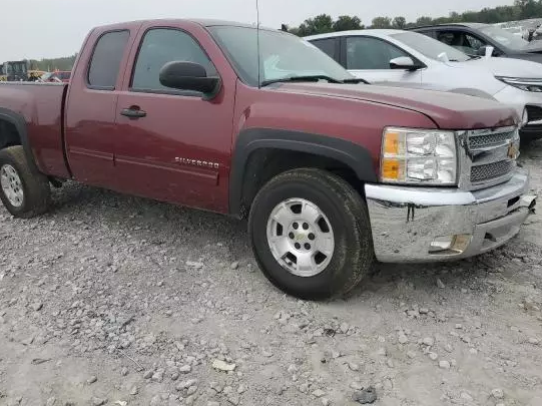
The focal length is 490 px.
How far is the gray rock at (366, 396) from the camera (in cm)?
224.4
